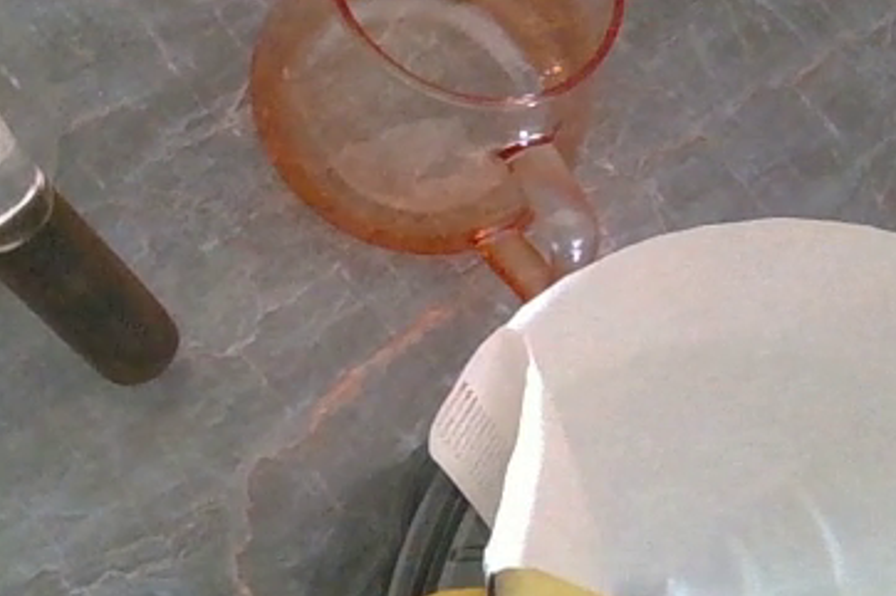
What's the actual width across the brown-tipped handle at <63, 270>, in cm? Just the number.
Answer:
2.1
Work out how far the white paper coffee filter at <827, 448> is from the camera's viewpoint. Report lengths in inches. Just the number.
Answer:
5.0
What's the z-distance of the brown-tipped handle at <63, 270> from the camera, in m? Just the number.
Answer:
0.202
